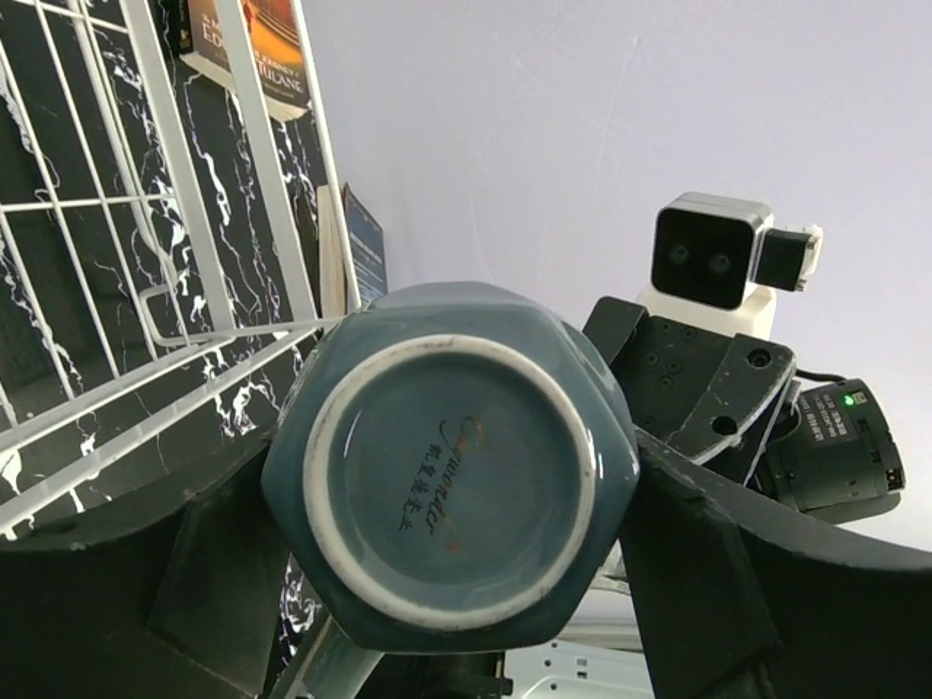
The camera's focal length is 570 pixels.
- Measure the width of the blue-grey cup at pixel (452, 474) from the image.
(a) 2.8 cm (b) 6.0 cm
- (b)
